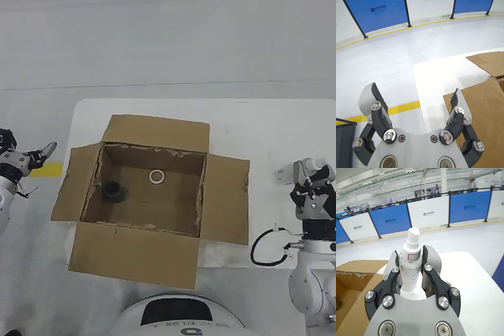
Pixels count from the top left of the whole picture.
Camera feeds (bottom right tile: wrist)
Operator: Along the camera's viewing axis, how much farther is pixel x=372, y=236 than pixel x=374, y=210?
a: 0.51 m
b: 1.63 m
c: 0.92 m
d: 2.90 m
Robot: a: 0.51 m
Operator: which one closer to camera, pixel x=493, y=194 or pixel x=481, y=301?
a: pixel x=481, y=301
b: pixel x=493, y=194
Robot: a: pixel x=481, y=301
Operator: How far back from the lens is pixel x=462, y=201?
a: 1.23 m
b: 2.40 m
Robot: b: 2.40 m
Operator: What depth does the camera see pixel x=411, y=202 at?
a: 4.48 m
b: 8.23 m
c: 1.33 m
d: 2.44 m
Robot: d: 2.44 m
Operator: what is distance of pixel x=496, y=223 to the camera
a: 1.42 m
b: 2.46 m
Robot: b: 2.46 m
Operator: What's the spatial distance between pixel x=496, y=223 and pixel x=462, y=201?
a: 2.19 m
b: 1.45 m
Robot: b: 1.45 m
